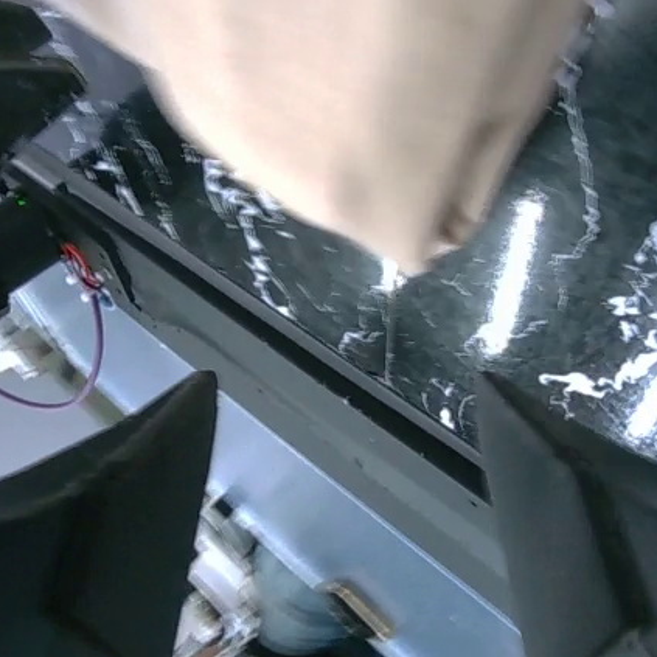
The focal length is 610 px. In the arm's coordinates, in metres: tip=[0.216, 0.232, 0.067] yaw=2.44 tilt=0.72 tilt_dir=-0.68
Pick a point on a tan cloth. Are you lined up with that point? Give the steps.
Tan cloth: at (358, 64)
Spot straight below the gripper: (493, 236)
Gap right in the image ≈ -0.026 m
Gap up in the image ≈ 0.060 m
Image right, in the arm's axes = (cos(yaw), sin(yaw)) = (cos(2.44), sin(2.44)) = (-0.764, 0.645)
Image up, in the arm's axes = (-sin(yaw), cos(yaw)) = (-0.645, -0.764)
Move = gap right × image right + gap up × image up = -0.026 × (-0.764, 0.645) + 0.060 × (-0.645, -0.764) = (-0.019, -0.063) m
Target = tip + move = (0.216, 0.232) + (-0.019, -0.063) = (0.197, 0.169) m
Distance to move = √((-0.019)² + (-0.063)²) = 0.066 m
Lined up (within 0.02 m)? 0.066 ≥ 0.02, so no
